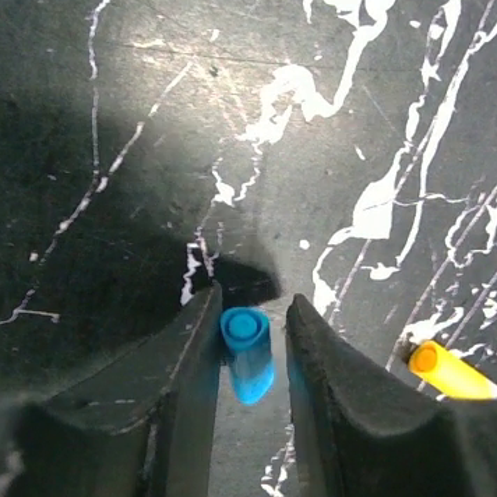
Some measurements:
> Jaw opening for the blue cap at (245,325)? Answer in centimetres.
1.0
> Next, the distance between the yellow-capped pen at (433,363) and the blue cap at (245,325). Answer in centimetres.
7.2
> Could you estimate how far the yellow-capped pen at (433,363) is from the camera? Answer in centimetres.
17.4
